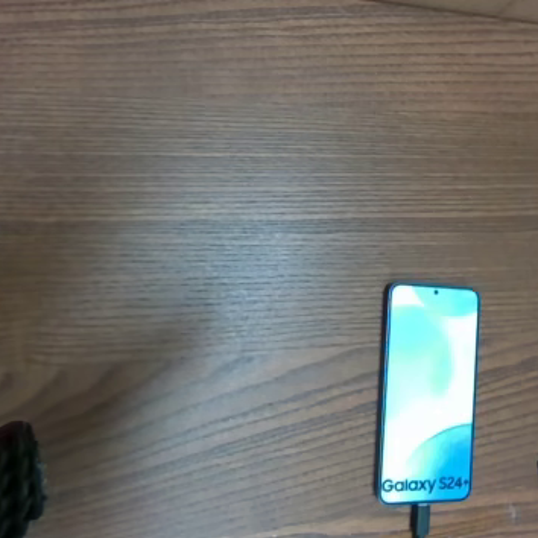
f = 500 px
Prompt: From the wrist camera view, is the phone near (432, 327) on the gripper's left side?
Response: No.

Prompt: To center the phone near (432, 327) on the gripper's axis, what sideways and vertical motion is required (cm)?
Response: It's 11.1 centimetres right and 12.0 centimetres down.

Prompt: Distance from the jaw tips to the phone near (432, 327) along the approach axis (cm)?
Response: 23.5 centimetres or so.

